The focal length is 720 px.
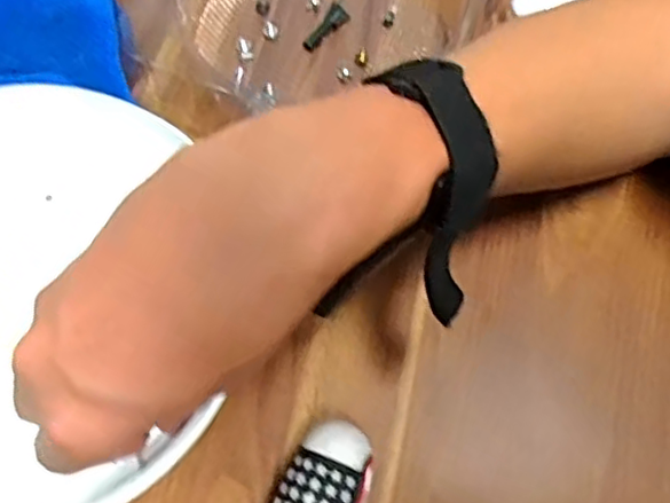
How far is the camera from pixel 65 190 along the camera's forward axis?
0.36m

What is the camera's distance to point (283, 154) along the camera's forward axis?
0.684ft

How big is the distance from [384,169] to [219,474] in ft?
0.56

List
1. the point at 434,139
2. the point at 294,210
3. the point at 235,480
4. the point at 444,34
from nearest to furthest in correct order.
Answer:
the point at 294,210 < the point at 434,139 < the point at 235,480 < the point at 444,34

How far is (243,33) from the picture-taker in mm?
415

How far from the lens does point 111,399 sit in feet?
0.73

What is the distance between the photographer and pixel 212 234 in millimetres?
211

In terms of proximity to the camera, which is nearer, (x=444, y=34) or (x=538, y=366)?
(x=538, y=366)

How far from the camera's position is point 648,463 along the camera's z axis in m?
0.32

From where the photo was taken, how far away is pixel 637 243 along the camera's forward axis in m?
0.36

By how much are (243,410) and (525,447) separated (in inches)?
5.12

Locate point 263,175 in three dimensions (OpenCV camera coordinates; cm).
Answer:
(-2.0, -2.1, 20.9)

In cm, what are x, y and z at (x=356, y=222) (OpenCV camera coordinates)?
(0.7, -0.8, 21.3)

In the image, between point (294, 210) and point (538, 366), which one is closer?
point (294, 210)

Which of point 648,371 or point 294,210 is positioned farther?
point 648,371

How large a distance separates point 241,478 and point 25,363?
0.407ft

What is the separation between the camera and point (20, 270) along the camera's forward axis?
0.35m

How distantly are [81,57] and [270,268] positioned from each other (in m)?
0.20

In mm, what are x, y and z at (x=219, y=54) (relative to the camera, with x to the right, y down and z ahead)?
(-64, -110, 411)

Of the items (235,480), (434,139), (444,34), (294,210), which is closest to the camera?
(294,210)

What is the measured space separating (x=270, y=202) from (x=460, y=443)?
17.3cm

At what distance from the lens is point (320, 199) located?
21.0 cm

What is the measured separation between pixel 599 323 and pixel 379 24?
211 millimetres
